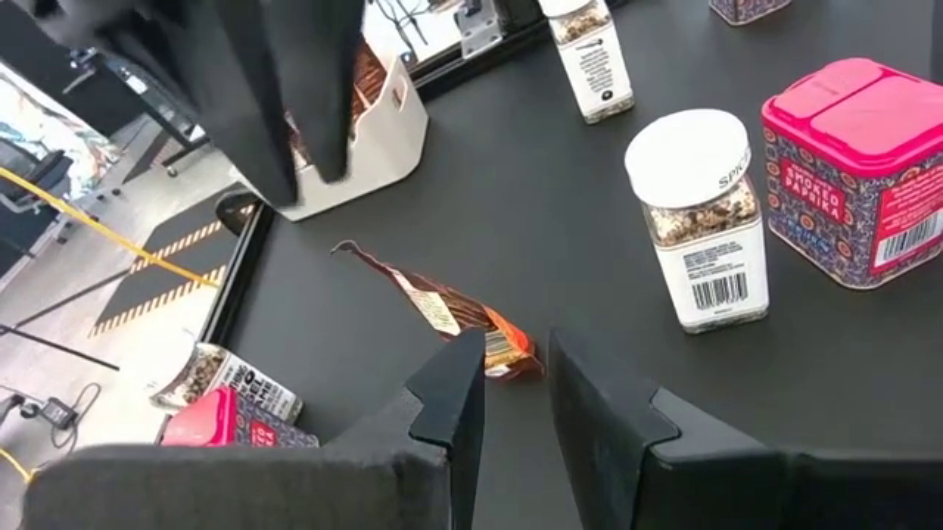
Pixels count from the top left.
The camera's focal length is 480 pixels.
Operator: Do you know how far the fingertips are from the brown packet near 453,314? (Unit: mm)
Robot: 133 millimetres.
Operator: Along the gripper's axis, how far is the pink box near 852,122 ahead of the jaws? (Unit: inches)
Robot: 3.9 inches.
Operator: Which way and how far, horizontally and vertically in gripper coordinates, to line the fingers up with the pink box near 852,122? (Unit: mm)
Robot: Right by 138 millimetres / up by 46 millimetres.
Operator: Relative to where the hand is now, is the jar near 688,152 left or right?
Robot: Right.
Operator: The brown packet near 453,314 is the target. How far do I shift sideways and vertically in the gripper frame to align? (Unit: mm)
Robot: Left by 22 millimetres / down by 48 millimetres.
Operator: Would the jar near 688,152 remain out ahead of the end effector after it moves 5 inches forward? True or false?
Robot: False.
